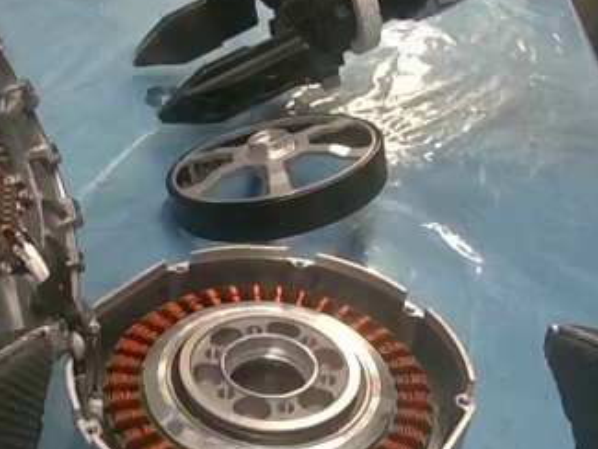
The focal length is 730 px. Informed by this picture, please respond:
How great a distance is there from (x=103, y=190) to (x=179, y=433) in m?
0.168

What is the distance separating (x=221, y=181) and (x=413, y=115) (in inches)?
6.19

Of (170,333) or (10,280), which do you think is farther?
(170,333)

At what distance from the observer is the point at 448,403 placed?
0.171 m

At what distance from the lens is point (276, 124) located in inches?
11.74

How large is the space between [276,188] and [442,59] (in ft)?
0.854

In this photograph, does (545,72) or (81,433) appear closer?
(81,433)

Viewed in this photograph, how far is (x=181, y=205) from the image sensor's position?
263mm

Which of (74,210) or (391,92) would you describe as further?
(391,92)

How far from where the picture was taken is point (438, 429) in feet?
0.555

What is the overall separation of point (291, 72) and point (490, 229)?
11.7cm

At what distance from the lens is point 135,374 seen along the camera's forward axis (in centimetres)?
16.5

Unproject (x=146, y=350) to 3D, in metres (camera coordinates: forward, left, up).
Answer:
(0.171, 0.037, -0.030)

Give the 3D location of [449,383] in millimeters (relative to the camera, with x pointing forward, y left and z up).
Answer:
(174, -36, -38)

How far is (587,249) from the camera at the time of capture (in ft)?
0.967

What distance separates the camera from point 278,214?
244mm

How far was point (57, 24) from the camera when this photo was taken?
1.567ft

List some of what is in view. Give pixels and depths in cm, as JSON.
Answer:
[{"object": "housing", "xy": [273, 413], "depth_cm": 15.4}, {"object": "rotor", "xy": [276, 175], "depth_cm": 26.3}]
